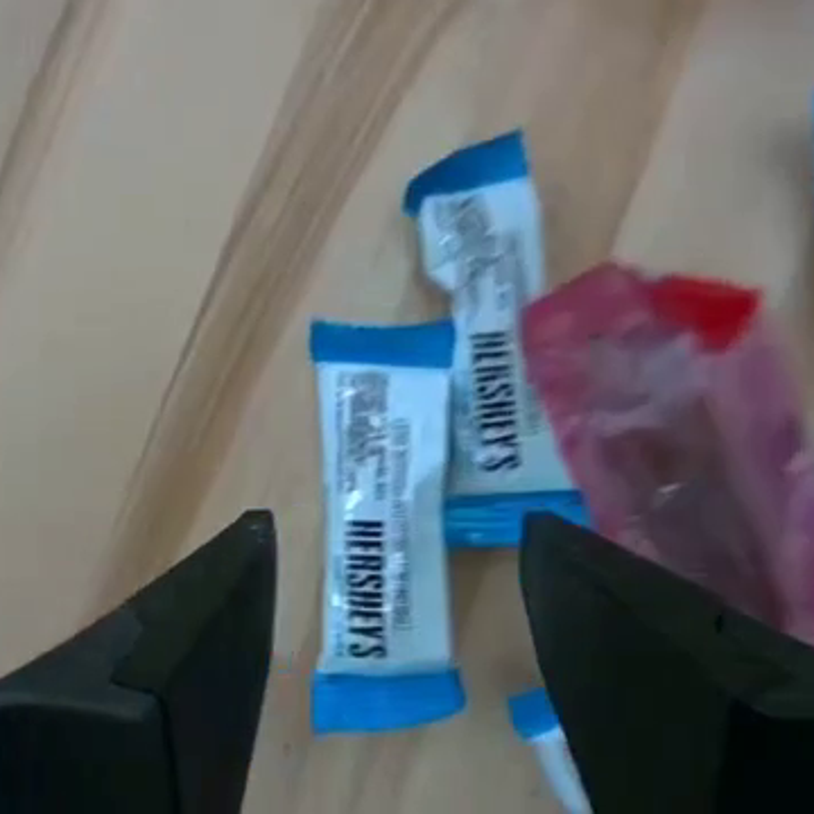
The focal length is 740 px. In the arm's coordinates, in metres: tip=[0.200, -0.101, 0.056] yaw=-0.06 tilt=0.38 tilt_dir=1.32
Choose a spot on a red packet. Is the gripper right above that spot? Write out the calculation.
Red packet: pixel (699, 442)
Going straight down, the gripper lands at: (364, 506)
Offset right in the picture ~ 0.080 m
Offset up in the picture ~ 0.013 m
Picture right, in the arm's axes = (cos(yaw), sin(yaw)) = (cos(-0.06), sin(-0.06)) = (0.998, -0.060)
Picture up, in the arm's axes = (-sin(yaw), cos(yaw)) = (0.060, 0.998)
Move = offset right * picture right + offset up * picture up = 0.080 * (0.998, -0.060) + 0.013 * (0.060, 0.998) = (0.081, 0.008) m
New position = tip + move = (0.200, -0.101) + (0.081, 0.008) = (0.281, -0.093) m
Length of the move = sqrt(0.081**2 + 0.008**2) = 0.081 m
Lined up (within 0.02 m)? 0.081 >= 0.02, so no
